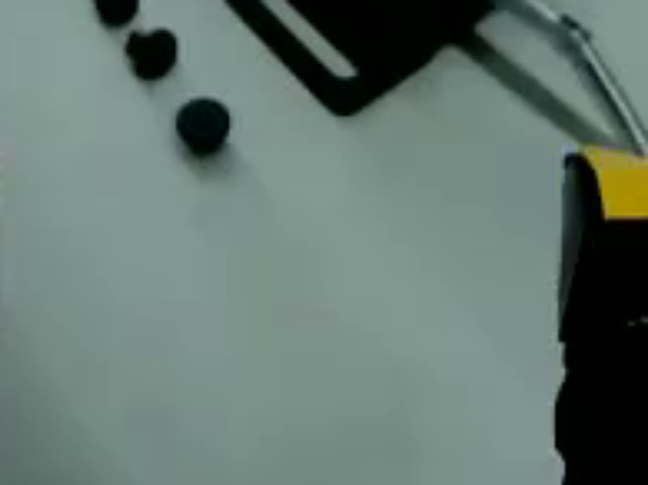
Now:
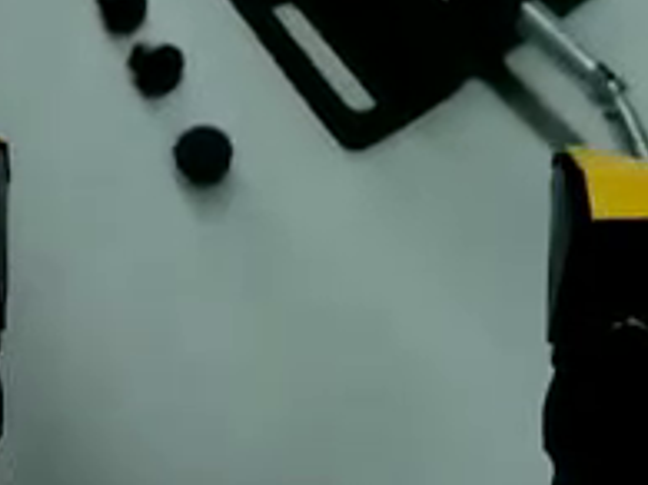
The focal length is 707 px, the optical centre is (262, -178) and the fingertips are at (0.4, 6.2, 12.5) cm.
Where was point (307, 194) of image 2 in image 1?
[300, 156]
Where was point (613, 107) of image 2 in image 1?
[579, 56]
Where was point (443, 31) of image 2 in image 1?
[416, 5]
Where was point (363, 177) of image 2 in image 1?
[352, 139]
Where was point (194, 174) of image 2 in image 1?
[194, 143]
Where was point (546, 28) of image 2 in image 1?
out of view
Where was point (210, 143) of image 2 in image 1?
[210, 114]
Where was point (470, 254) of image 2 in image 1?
[459, 201]
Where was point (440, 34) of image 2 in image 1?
[413, 8]
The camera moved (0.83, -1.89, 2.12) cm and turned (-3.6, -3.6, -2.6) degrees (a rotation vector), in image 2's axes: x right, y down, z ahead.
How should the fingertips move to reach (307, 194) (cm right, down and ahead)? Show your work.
In image 1: (300, 156)
Lens distortion: too large to triangulate
Depth by eye ≈ 20.2 cm
Right of the camera ≈ 1.4 cm
Down from the camera ≈ 11.8 cm
Offset = (right, down, depth) - fingertips = (1.4, 11.8, 20.2) - (0.4, 6.2, 12.5) = (1.0, 5.6, 7.7) cm
Between the fingers? no
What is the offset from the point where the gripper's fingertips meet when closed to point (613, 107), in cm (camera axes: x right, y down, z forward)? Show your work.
In image 1: (579, 56)
Lens distortion: too large to triangulate
Depth by eye ≈ 18.9 cm
Right of the camera ≈ 11.0 cm
Down from the camera ≈ 9.0 cm
Offset = (right, down, depth) - fingertips = (11.0, 9.0, 18.9) - (0.4, 6.2, 12.5) = (10.6, 2.8, 6.4) cm
Between the fingers? no
